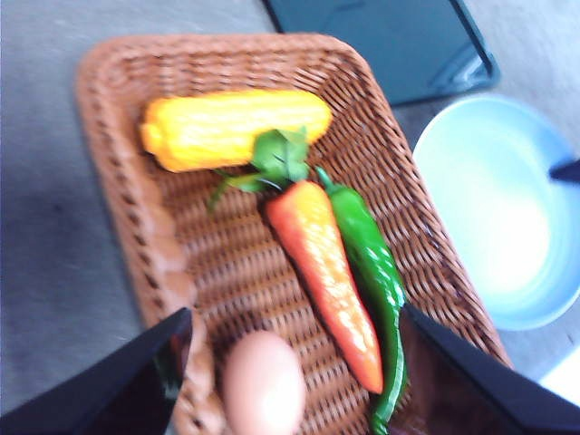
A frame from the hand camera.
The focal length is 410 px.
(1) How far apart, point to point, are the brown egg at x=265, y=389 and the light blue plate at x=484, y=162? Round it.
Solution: 32 centimeters
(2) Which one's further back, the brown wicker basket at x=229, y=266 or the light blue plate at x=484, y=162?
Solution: the light blue plate
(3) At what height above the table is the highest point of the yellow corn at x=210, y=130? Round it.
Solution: 6 centimeters
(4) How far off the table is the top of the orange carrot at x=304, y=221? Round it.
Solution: 5 centimeters
